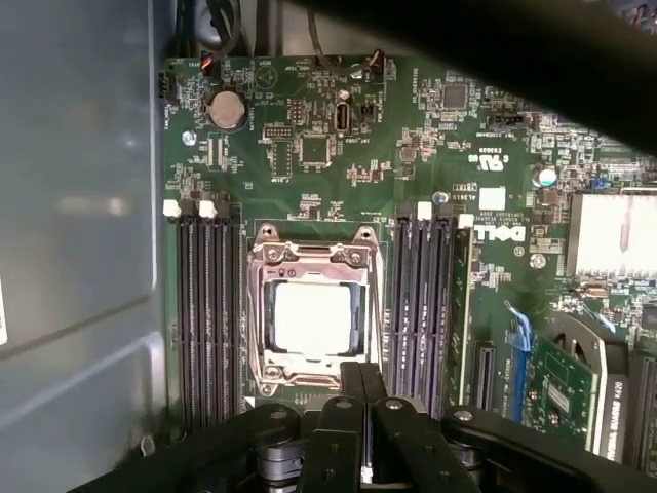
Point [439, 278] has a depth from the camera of 0.219 m.
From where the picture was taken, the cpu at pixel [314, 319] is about 0.225 m away.
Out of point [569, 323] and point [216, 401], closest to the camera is point [569, 323].
